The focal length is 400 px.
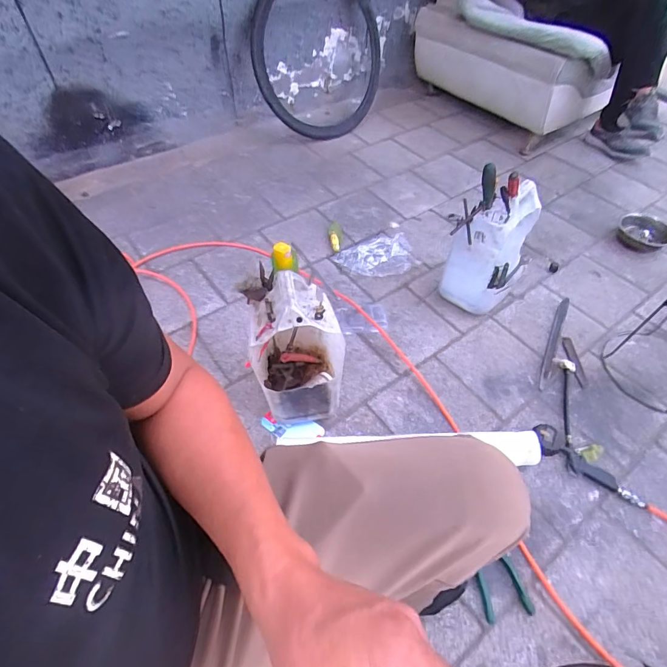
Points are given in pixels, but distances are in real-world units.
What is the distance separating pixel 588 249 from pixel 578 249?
0.109ft

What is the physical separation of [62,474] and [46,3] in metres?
1.530

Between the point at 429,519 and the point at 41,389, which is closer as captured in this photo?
the point at 41,389

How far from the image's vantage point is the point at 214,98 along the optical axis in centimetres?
162.2

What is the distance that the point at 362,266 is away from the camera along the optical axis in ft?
4.344

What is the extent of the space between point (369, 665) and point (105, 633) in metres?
0.150

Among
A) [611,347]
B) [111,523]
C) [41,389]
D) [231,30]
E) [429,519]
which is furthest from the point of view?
[231,30]

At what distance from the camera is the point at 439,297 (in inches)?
49.06

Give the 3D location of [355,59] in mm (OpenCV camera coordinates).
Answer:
(103, -1312, 1925)

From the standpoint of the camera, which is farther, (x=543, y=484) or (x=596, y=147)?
(x=596, y=147)

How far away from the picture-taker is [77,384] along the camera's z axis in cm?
21.1

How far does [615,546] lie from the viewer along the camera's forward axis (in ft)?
2.731

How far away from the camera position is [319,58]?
1849 mm

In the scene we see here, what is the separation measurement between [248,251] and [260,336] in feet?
1.975

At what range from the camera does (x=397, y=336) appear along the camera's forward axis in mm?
1147

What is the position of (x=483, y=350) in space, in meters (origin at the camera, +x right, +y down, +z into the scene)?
(0.421, 0.047, 1.127)

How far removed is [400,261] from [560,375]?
58.6cm

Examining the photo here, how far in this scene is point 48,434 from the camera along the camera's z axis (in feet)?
0.627

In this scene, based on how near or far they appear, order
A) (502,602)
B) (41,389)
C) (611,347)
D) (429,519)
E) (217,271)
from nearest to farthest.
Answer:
(41,389)
(429,519)
(502,602)
(611,347)
(217,271)

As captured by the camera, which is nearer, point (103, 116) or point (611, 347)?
point (611, 347)

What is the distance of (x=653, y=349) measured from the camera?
1.114m

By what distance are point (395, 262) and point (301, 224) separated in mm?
377

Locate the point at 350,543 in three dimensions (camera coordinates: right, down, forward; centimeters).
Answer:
(1.7, 21.2, 40.5)
